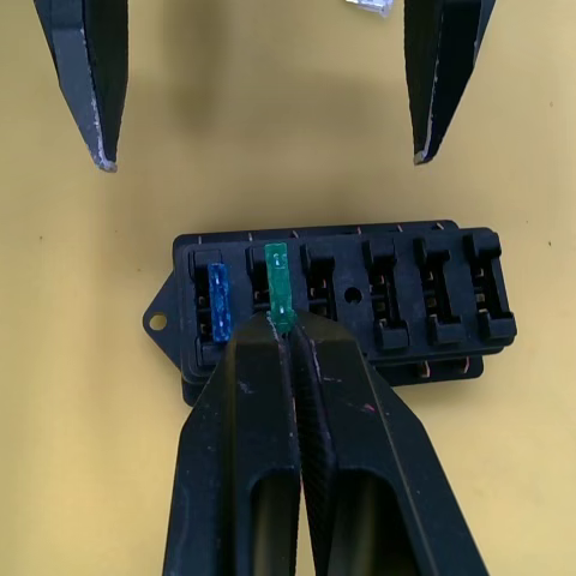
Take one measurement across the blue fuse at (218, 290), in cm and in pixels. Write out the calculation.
Real size ~ 2.0 cm
Endpoints: (217, 263), (222, 342)
Size in the image = sqrt((222 - 217)**2 + (342 - 263)**2) = 79 px
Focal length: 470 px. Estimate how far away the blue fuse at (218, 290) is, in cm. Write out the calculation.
Depth = focal length * real size / size in the image = 470 * 2.0 / 79 = 11.9 cm
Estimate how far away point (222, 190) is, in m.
0.149
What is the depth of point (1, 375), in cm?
13.1
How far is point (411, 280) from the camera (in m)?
0.130
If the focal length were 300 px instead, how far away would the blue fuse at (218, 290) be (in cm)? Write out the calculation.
Depth = focal length * real size / size in the image = 300 * 2.0 / 79 = 7.6 cm
